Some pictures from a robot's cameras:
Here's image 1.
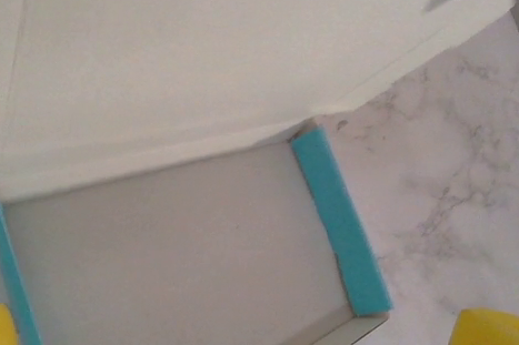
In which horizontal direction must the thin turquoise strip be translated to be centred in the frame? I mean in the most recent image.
left

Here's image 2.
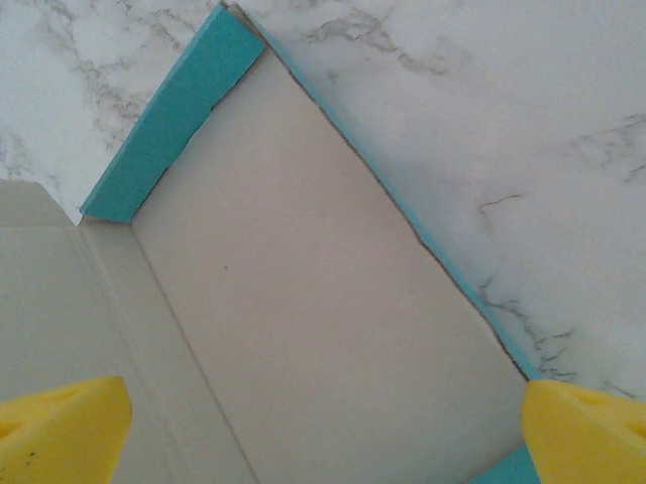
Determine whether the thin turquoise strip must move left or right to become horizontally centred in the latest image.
right

